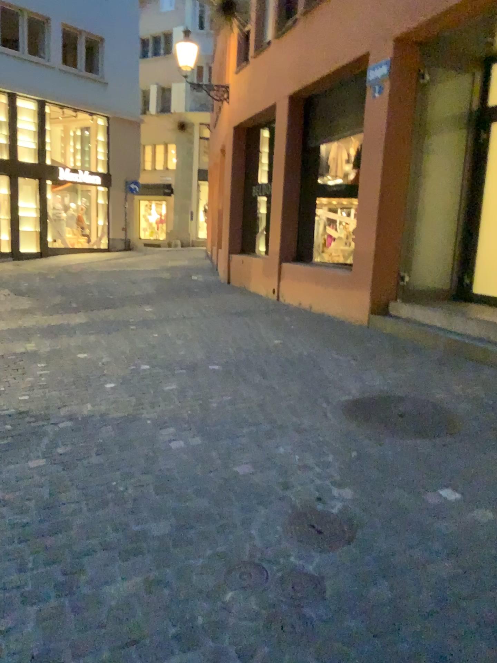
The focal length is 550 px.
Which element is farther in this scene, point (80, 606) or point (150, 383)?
point (150, 383)

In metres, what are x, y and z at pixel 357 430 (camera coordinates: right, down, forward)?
(0.65, 0.62, 3.22)

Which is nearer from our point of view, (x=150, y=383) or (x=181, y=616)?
(x=181, y=616)

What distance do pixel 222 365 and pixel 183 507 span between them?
2.30 m

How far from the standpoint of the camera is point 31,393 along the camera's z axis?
3.89m

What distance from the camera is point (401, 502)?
242cm

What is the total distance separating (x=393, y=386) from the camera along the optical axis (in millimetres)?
4043

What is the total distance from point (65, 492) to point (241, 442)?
3.18 feet

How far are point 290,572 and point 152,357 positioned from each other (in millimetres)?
3164

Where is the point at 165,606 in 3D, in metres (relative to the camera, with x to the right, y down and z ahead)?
(-0.27, 0.92, 1.79)

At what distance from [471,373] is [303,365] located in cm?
136

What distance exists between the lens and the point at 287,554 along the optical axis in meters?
2.06

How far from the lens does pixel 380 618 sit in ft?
5.66

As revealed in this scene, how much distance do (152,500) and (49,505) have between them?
442 mm

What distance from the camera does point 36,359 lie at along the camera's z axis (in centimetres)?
489

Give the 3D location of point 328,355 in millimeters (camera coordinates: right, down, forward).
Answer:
(740, 278, 4984)

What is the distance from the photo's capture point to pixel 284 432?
125 inches

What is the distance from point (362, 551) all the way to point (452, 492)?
0.68 meters

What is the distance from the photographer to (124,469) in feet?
8.91

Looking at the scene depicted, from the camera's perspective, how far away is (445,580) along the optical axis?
1.90 m
